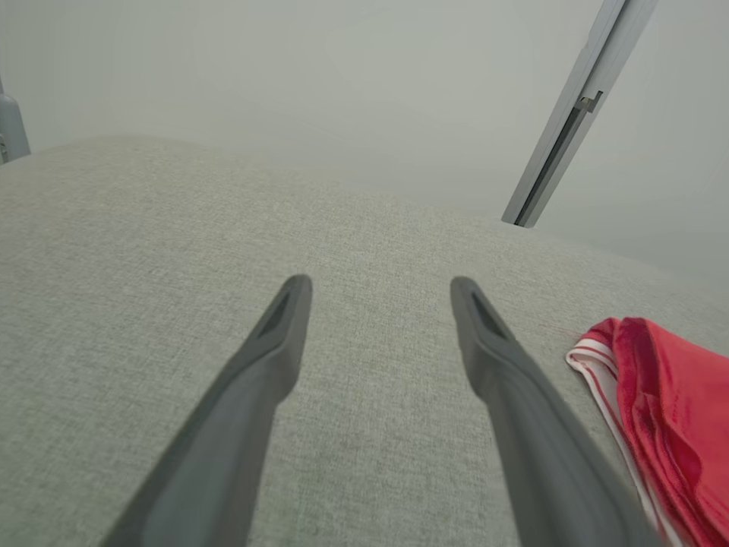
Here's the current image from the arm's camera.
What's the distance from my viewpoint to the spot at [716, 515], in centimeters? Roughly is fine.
14 centimeters

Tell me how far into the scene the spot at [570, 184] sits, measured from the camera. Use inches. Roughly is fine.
26 inches

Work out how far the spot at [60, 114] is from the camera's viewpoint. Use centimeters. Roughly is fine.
73 centimeters

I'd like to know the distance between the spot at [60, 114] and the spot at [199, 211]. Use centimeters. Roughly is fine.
69 centimeters

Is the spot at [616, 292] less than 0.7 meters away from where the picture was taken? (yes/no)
yes

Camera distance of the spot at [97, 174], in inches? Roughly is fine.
13 inches

